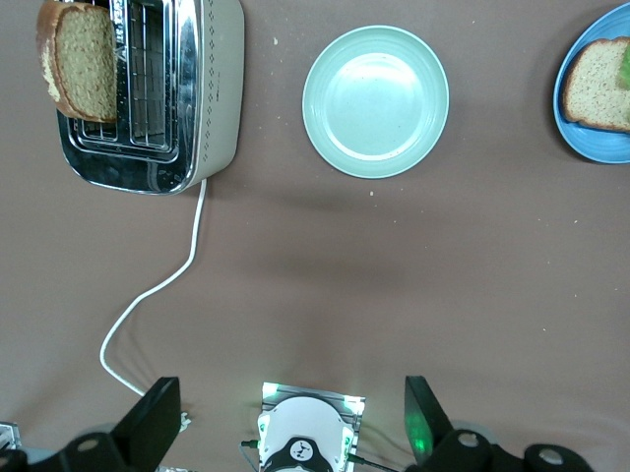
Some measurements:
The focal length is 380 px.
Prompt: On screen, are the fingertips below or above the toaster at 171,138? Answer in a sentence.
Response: The fingertips appear below the toaster at 171,138 in the image.

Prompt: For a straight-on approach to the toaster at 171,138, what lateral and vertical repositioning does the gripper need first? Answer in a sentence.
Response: The end effector points straight at the toaster at 171,138 after shifting 143 millimeters left and 148 millimeters up.

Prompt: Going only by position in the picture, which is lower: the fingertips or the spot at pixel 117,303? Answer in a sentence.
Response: In the picture, the fingertips appear lower than the spot at pixel 117,303.

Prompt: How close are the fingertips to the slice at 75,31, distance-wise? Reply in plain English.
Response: Straight-line range from the fingertips to the slice at 75,31: 375 millimeters.

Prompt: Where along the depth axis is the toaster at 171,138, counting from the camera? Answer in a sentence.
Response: Relative to the camera, the toaster at 171,138 sits at a depth of 397 millimeters.

